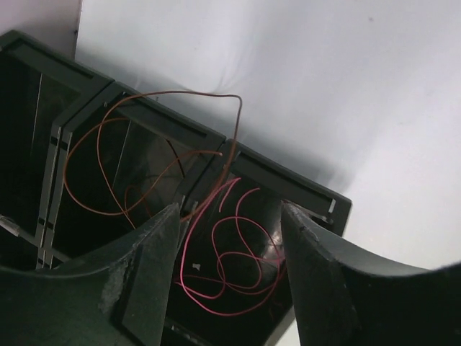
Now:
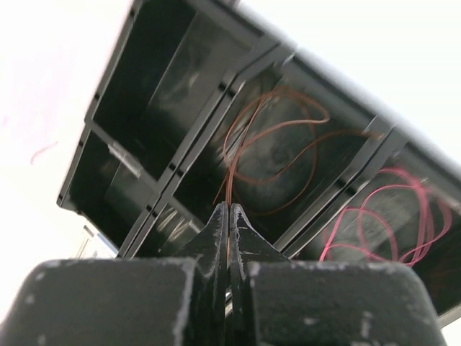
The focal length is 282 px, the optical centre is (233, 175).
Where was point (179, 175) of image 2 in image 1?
[50, 227]
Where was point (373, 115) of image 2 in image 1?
[205, 133]
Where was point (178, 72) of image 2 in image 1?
[46, 120]
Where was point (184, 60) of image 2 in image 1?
[47, 109]
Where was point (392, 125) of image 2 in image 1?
[225, 138]
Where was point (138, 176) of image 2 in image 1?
[17, 235]
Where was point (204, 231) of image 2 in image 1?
on the gripper
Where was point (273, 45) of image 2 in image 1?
[104, 84]
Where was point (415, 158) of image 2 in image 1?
[251, 166]
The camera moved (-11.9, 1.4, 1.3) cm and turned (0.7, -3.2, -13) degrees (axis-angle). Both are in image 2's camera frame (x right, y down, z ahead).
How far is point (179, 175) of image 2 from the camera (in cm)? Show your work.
Same point in image 1: (50, 227)
Lens distortion: small
Corrected for the turn = (50, 227) rotated by (-0.7, 3.2, 13) degrees = (64, 189)
Shift in x = 64 - 179 = -115 px
Pixels from centre = 64 - 233 = -169 px
Depth = (focal length × move right - pixels from centre × move ahead) / shift = (282 × (-11.9) - (-169) × 1.3) / (-115) = (-3355.8 - (-219.7)) / (-115) = -3136.1 / (-115) = 27.3 cm
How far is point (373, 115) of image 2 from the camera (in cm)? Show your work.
Same point in image 1: (205, 133)
Lens distortion: small
Corrected for the turn = (205, 133) rotated by (-0.7, 3.2, 13) degrees = (230, 133)
Shift in x = 230 - 373 = -143 px
Pixels from centre = 230 - 233 = -3 px
Depth = (focal length × move right - pixels from centre × move ahead) / shift = (282 × (-11.9) - (-3) × 1.3) / (-143) = (-3355.8 - (-3.9)) / (-143) = -3351.9 / (-143) = 23.4 cm
